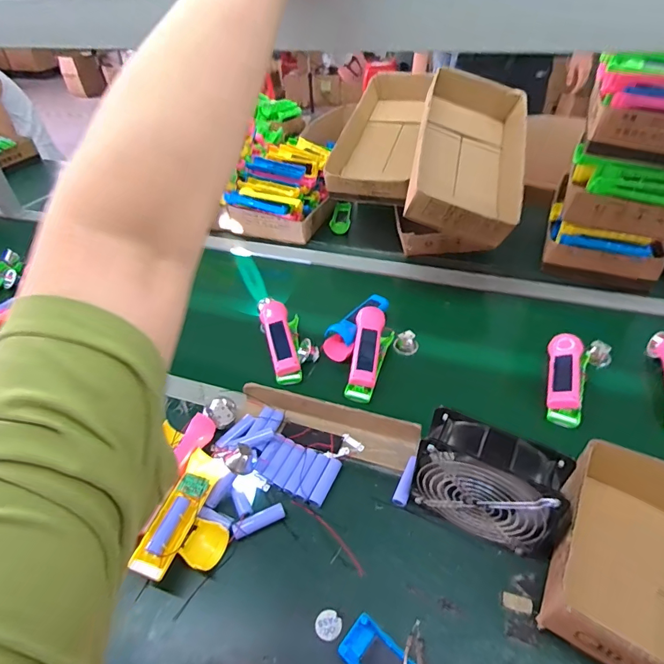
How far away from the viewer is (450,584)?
0.47 m

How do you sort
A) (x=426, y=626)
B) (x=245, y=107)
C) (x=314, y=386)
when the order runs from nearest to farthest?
(x=245, y=107)
(x=426, y=626)
(x=314, y=386)

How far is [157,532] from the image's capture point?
0.48 metres

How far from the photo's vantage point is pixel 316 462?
22.80 inches

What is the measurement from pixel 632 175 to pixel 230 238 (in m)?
0.89

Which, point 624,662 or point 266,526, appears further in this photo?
point 266,526

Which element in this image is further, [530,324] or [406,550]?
[530,324]

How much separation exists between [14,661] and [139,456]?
0.07 metres

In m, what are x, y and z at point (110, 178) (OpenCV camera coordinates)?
(-0.099, -0.069, 0.187)

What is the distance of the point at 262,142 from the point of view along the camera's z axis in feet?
4.34

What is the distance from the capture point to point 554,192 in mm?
1091

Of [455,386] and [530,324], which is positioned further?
[455,386]

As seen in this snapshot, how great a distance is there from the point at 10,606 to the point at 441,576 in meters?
0.45

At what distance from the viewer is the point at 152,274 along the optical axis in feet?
0.66

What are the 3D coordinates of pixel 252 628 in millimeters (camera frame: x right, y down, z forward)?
(-86, 319, 449)

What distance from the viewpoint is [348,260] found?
1037 mm

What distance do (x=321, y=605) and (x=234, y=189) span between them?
36.62 inches

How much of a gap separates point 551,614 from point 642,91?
766 mm

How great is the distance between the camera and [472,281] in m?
0.95

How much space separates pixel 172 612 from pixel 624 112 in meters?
0.97

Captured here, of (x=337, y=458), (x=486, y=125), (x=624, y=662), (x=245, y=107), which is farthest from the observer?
(x=486, y=125)

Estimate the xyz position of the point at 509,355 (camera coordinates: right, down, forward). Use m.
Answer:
(0.456, 0.061, 1.069)

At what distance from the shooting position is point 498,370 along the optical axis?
108.9cm
